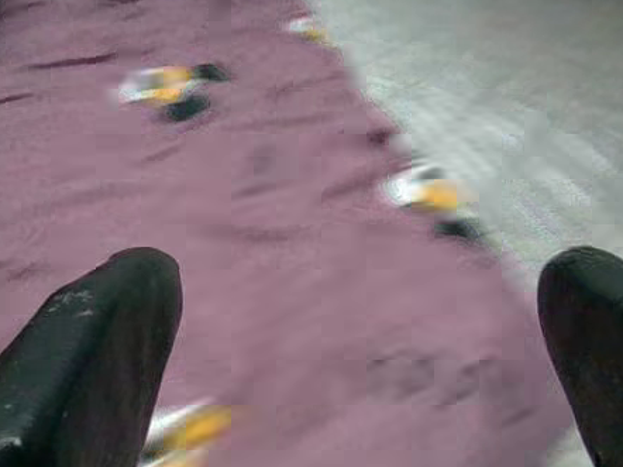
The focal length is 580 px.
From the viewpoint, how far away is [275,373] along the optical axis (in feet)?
0.92

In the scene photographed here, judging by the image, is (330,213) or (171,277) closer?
(171,277)

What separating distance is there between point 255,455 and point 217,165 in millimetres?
332

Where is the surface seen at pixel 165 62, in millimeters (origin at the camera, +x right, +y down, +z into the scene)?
(-179, -209, 714)

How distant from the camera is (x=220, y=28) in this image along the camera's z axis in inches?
32.93

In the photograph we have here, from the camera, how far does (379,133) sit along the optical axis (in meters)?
0.59

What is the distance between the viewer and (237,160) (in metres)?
0.53

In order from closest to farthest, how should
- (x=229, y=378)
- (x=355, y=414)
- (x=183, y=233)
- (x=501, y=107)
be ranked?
(x=355, y=414) < (x=229, y=378) < (x=183, y=233) < (x=501, y=107)

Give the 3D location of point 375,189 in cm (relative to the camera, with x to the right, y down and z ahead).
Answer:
(5.5, -3.8, 50.0)

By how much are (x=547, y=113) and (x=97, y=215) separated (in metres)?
0.59

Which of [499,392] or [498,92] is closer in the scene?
[499,392]

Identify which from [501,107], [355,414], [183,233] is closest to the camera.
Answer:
[355,414]

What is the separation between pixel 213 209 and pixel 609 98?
659mm

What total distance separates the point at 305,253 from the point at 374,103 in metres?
0.35

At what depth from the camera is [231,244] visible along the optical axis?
0.42 meters

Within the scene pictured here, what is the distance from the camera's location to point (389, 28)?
102.7 cm

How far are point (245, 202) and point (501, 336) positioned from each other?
0.792 ft

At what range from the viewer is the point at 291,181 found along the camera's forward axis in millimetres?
501

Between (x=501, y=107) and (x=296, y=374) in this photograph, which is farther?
(x=501, y=107)

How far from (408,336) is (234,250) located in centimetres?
17.2

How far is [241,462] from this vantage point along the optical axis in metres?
0.22

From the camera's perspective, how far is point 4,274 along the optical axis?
0.37 metres

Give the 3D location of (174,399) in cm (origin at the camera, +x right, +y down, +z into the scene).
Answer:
(-7.1, 8.6, 29.6)
